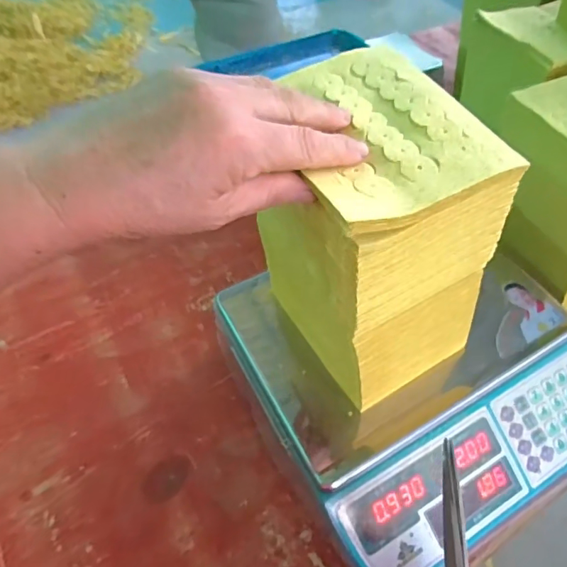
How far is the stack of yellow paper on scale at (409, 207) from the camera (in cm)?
36.8
